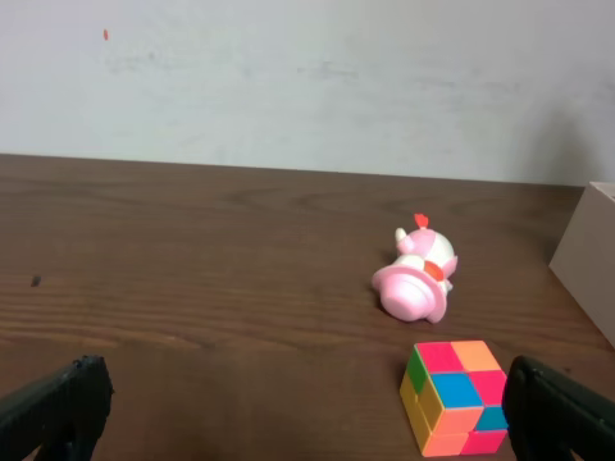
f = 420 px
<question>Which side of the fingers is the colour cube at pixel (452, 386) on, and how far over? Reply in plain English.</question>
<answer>Estimate: 9.1cm right.</answer>
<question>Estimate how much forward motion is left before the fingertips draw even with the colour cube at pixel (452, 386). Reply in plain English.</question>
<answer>Looks like 10.9cm.</answer>
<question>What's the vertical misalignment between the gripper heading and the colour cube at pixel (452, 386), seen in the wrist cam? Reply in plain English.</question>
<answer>Nudge it 11.7cm down.</answer>
